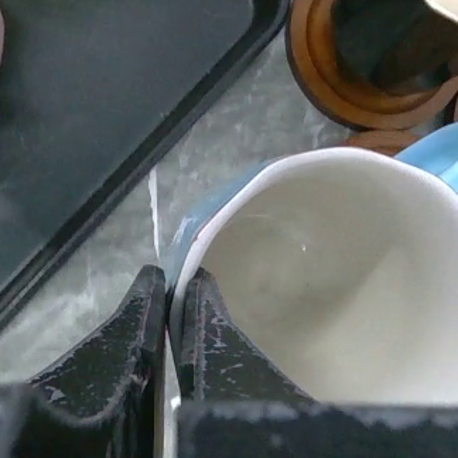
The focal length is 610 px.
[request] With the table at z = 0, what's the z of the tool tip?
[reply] ~17.8 centimeters
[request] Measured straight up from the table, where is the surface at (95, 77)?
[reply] ~0.0 centimeters
